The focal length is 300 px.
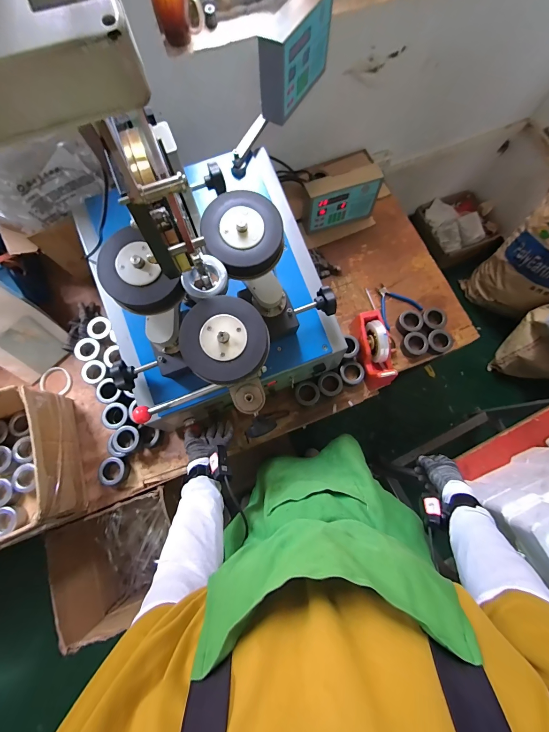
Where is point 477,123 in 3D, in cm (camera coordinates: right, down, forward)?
(76.5, -91.3, 112.0)

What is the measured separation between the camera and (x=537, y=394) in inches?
51.64

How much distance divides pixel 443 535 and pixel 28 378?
41.69 inches

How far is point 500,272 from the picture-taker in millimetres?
1376

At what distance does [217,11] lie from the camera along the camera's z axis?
0.665 meters

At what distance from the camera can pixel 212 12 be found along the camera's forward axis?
26.10 inches

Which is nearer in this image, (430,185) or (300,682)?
(300,682)

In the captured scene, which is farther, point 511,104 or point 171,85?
point 511,104

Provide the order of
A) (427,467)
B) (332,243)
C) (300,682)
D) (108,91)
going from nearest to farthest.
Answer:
(108,91), (300,682), (427,467), (332,243)

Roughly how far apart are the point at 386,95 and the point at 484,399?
4.345ft

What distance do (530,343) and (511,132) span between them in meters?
0.902

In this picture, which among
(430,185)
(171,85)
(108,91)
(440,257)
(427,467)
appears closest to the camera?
(108,91)

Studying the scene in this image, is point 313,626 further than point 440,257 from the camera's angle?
No

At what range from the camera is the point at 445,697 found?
0.582ft

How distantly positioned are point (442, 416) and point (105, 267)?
5.068ft

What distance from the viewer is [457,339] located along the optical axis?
0.875 meters

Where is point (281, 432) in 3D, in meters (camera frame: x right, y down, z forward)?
(0.019, 0.186, 0.827)

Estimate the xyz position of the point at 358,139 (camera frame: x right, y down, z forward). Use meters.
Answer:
(0.291, -0.783, 1.028)

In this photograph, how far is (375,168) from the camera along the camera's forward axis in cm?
85.5

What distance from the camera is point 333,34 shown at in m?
0.718

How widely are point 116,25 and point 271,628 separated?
368 millimetres

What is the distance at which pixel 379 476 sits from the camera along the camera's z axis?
133.3 cm

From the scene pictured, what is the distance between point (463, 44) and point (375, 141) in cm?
30.2
